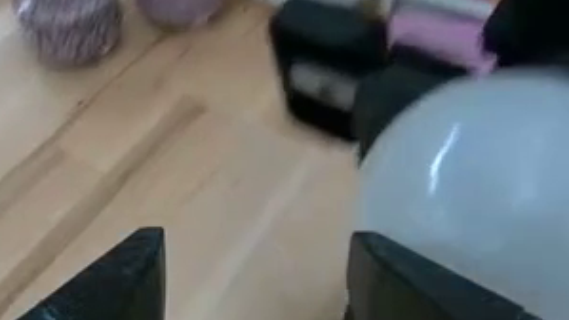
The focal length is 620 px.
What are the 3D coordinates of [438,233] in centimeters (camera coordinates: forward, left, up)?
(10.9, -2.5, -1.2)

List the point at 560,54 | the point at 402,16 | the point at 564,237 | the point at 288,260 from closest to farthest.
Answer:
the point at 564,237, the point at 560,54, the point at 288,260, the point at 402,16

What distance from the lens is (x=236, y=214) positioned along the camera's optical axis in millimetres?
294

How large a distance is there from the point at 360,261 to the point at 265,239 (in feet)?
0.610

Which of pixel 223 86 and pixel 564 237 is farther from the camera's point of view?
pixel 223 86

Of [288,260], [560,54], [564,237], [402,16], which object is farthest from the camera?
[402,16]

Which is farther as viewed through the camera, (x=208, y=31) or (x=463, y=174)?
(x=208, y=31)

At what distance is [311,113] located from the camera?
0.750 ft

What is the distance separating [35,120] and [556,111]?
0.284 meters

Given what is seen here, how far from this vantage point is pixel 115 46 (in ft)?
1.209

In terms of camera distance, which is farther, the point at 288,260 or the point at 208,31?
the point at 208,31

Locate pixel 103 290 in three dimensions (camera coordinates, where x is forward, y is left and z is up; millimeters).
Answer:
(77, 23, -17)

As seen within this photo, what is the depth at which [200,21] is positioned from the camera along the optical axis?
0.378 metres

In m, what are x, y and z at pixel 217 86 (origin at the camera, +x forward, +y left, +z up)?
(0.349, 0.039, 0.042)

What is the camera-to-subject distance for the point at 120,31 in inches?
14.89

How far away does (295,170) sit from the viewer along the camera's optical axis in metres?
0.313

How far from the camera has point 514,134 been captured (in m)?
0.110

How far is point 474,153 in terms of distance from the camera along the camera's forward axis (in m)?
0.111

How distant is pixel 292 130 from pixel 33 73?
159mm

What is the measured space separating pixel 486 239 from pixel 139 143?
0.240 m

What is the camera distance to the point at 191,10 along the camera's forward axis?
1.200 ft

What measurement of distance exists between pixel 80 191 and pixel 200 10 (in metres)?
0.138

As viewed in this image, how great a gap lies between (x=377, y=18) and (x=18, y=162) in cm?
20.8
